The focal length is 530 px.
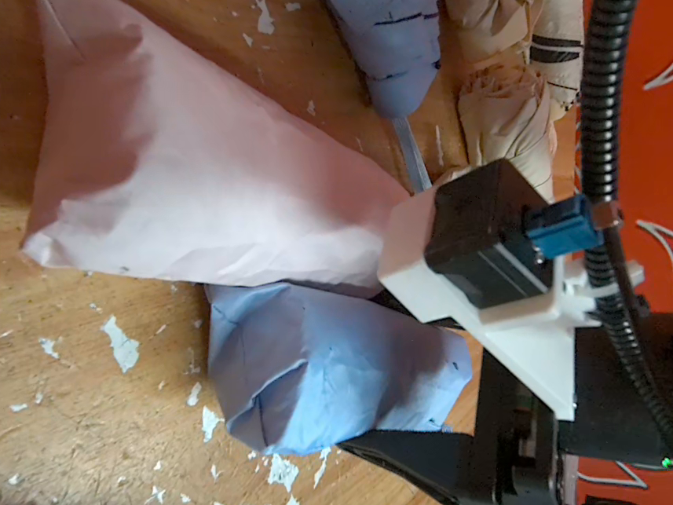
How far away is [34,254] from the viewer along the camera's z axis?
0.429 feet

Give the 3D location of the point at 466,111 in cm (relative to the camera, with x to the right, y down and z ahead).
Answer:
(9.2, -9.3, 37.7)

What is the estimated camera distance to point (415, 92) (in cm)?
28.0

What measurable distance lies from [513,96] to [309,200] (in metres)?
0.222

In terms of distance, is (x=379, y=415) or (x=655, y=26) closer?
(x=379, y=415)

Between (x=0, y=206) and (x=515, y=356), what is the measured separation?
0.158 meters

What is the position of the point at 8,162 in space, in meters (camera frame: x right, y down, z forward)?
(-0.095, -0.024, 0.153)

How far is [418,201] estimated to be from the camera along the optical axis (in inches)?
6.32

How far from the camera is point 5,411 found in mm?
156

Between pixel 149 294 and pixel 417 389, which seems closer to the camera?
pixel 149 294

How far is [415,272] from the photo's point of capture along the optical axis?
14.9cm

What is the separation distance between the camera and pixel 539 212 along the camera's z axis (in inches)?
5.42

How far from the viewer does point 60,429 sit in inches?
6.67

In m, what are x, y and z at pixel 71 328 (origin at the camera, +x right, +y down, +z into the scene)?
(-0.086, 0.023, 0.171)

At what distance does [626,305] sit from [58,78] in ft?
0.539

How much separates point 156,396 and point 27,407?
0.151 ft

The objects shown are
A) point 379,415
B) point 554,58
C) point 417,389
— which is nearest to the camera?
point 379,415

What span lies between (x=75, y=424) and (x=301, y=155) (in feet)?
0.371

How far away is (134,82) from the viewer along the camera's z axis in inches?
5.41

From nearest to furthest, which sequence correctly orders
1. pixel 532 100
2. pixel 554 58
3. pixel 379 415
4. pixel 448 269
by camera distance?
pixel 448 269 < pixel 379 415 < pixel 532 100 < pixel 554 58

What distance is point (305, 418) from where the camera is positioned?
185 millimetres

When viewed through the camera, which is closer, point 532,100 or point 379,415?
point 379,415

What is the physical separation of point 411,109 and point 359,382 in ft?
0.483
